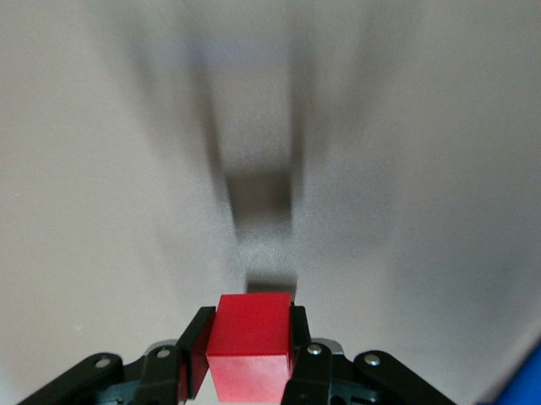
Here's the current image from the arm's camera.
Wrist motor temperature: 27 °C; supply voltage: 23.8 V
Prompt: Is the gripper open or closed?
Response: Closed on the red block

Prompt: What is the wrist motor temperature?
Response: 27 °C

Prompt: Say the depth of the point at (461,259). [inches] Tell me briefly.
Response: Somewhere near 8.7 in.

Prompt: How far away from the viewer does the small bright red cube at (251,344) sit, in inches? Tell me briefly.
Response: 5.4 in from the camera.

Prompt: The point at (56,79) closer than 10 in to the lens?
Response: yes

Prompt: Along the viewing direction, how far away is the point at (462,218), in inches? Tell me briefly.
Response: Roughly 7.9 in.

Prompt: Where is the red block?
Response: Between the black gripper fingers

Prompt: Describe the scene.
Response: A black gripper holds a red block at the bottom of the view, over a plain, pale grey surface. Soft dark shadows spread across the surface, and part of something blue shows in the lower right corner.

